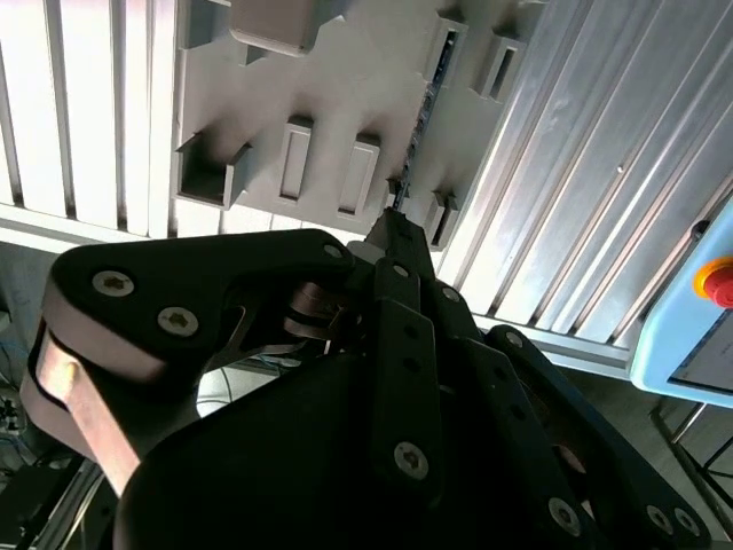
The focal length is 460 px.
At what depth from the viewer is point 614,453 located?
0.310 ft

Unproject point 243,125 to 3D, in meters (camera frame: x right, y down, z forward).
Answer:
(-0.084, -0.100, 0.310)

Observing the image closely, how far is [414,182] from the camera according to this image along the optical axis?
33.1 centimetres

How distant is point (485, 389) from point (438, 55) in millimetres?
230

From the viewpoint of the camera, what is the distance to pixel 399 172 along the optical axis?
1.070 feet

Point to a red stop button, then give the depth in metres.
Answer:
(717,281), 0.324 metres

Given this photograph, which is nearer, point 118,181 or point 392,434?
point 392,434

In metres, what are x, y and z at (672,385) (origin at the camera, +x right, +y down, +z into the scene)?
(0.271, 0.100, 0.395)

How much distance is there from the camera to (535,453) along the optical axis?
0.080m

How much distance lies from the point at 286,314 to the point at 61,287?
2.05 inches

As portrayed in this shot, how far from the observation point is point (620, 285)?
1.252 ft

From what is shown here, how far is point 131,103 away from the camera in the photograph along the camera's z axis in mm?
310

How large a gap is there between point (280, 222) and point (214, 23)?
143mm

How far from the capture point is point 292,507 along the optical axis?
6.2 centimetres

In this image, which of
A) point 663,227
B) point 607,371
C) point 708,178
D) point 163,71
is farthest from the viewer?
point 607,371

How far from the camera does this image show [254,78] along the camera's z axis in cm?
29.4

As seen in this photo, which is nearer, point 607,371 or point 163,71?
point 163,71

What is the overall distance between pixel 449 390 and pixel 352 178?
0.240 meters
